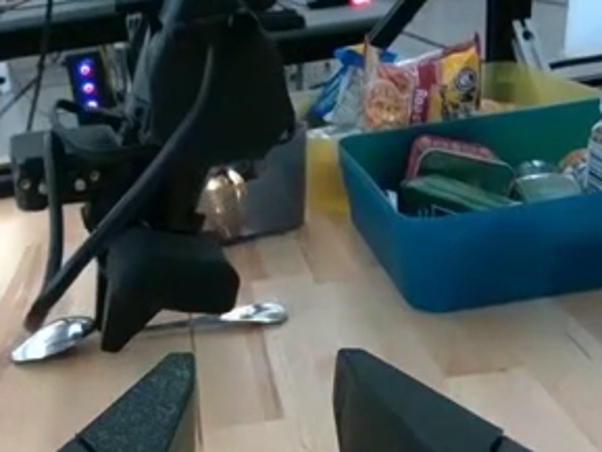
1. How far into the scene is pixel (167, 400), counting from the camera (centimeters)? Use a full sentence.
Relative to the camera, pixel (167, 400) sits at a depth of 8.3 cm.
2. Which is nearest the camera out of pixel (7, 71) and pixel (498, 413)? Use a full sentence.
Of pixel (7, 71) and pixel (498, 413), nearest the camera position is pixel (498, 413).
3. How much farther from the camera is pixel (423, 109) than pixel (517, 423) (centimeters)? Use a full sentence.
Taking pixel (517, 423) as the reference, pixel (423, 109) is farther away by 24.6 cm.
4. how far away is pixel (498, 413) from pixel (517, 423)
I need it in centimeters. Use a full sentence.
The distance separating pixel (517, 423) and pixel (498, 413) is roughly 1.1 cm.
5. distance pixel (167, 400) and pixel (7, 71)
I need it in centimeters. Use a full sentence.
Pixel (167, 400) and pixel (7, 71) are 134.8 cm apart.
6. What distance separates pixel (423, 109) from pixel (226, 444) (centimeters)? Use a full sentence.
A string stretched from pixel (423, 109) to pixel (226, 444) would measure 35.0 cm.
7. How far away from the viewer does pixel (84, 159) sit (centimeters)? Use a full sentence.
The depth of pixel (84, 159) is 34.6 cm.
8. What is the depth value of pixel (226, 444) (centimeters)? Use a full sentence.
The depth of pixel (226, 444) is 33.0 cm.
